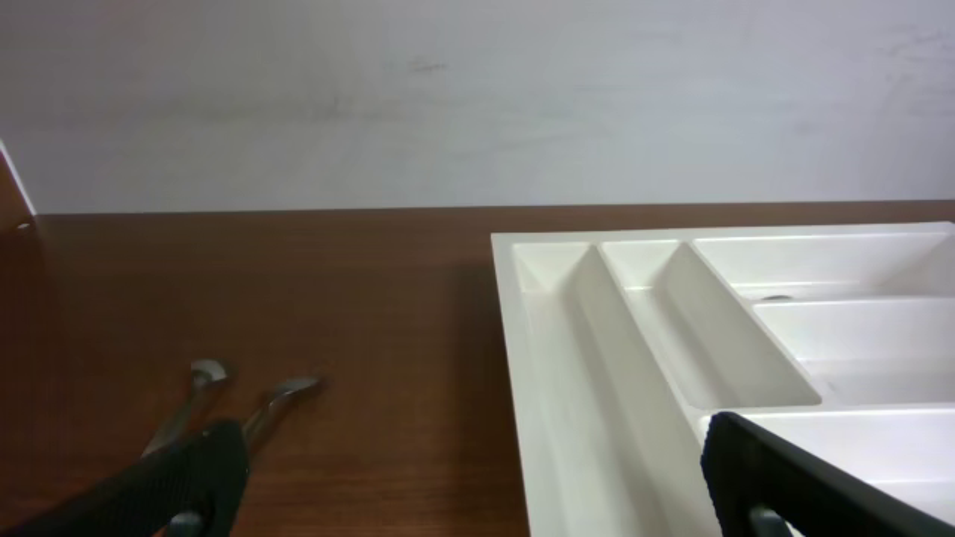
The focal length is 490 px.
Should the hand be moved left or right to match up with the tray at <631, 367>?
Answer:
right
teleop check: sideways distance from claw to the slim metal utensil at <211, 372>, in centimeters?
Answer:
left 19.6
how much further does the gripper need to advance to be level with the slim metal utensil at <211, 372>
Report lengths in centimeters.
Answer:
21.2
How much farther forward along the tool axis is the tray than the fingertips, in centimeters?
Answer:
19.3
